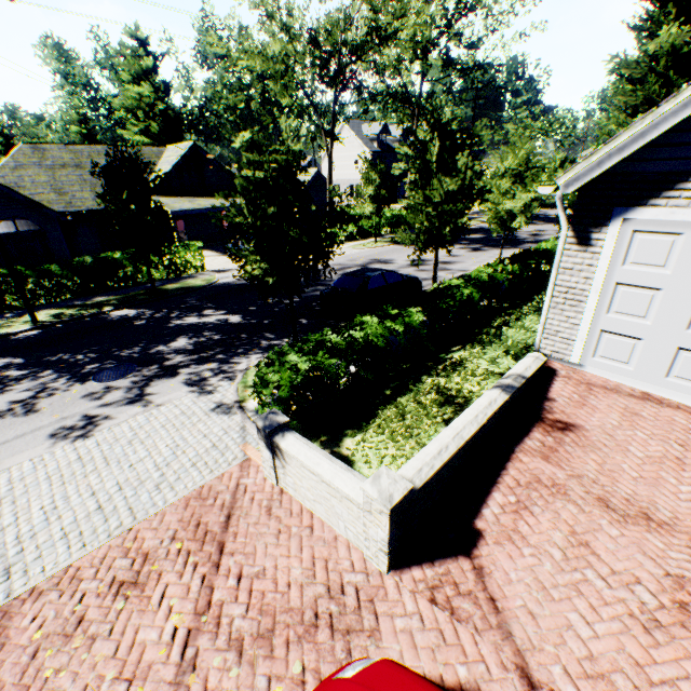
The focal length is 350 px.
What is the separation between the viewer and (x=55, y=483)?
21.4 ft

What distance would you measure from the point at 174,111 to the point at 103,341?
52.2m

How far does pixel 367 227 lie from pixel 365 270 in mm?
18269

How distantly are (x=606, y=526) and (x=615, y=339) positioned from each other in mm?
3807

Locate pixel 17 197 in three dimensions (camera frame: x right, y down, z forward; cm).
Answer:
(-1946, -882, 2052)

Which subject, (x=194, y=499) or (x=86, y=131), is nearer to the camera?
(x=194, y=499)

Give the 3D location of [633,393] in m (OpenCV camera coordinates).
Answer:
(5.43, 0.91, 6.52)

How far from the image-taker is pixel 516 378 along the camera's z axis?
6.38m

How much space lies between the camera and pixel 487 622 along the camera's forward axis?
3.66 metres

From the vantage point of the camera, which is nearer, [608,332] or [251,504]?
[251,504]

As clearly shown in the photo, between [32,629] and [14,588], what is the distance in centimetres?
96

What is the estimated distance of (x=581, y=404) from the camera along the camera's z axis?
648 centimetres

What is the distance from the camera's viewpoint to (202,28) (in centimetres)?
6781

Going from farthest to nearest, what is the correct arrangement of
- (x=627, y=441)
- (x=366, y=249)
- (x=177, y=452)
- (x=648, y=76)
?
(x=366, y=249) → (x=648, y=76) → (x=177, y=452) → (x=627, y=441)

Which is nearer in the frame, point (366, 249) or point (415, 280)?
point (415, 280)

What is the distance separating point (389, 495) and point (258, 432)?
2845 millimetres

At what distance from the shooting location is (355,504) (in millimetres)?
4449

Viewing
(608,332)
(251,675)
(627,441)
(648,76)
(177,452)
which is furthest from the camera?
(648,76)

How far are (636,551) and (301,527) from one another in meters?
4.20

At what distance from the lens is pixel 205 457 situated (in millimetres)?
7090

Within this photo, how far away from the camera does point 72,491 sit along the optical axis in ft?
20.8

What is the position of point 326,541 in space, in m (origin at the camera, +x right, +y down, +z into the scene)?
(-0.27, 2.82, 4.96)

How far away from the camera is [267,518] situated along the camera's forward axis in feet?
18.1
